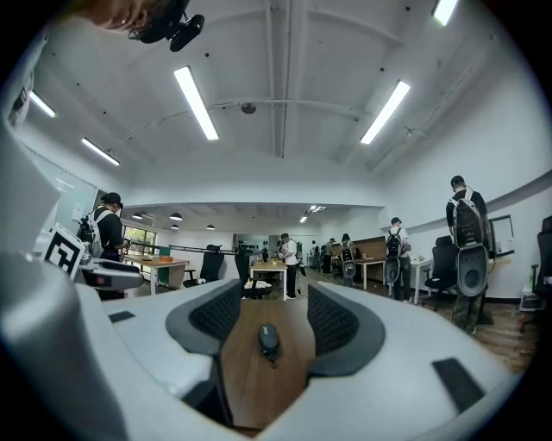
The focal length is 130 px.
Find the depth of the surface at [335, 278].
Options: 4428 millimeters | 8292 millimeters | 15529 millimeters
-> 4428 millimeters
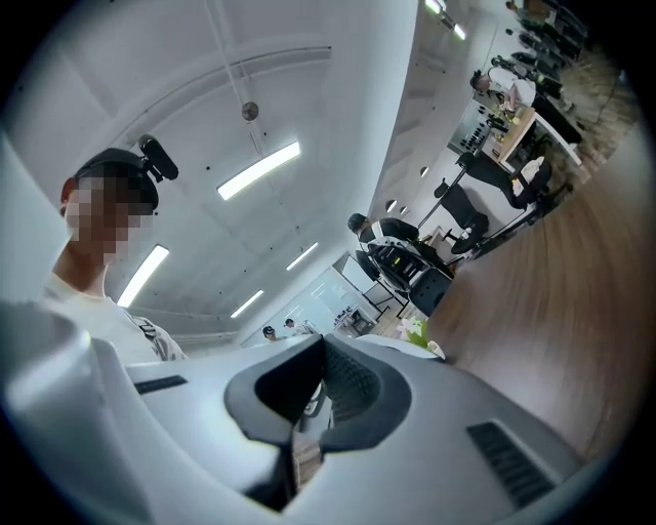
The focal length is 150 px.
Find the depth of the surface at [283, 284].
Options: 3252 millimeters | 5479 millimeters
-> 5479 millimeters
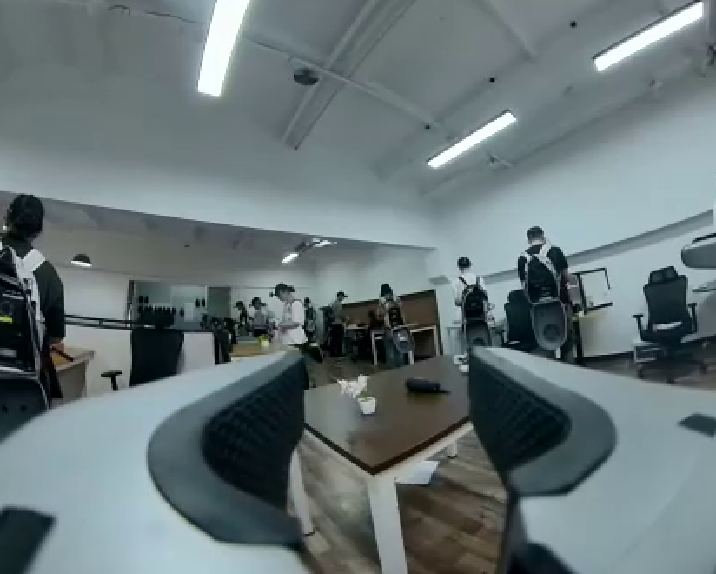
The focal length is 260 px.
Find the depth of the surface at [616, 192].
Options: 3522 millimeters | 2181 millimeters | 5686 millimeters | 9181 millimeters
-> 2181 millimeters
